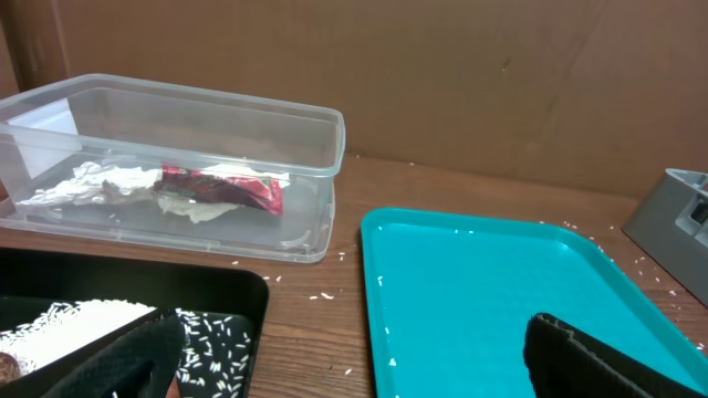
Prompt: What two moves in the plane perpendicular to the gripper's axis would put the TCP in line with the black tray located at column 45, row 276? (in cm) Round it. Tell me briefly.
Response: The gripper should go 23 cm left and 10 cm down.

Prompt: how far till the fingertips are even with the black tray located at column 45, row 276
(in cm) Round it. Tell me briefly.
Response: 14 cm more.

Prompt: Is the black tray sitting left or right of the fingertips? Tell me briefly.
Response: The answer is left.

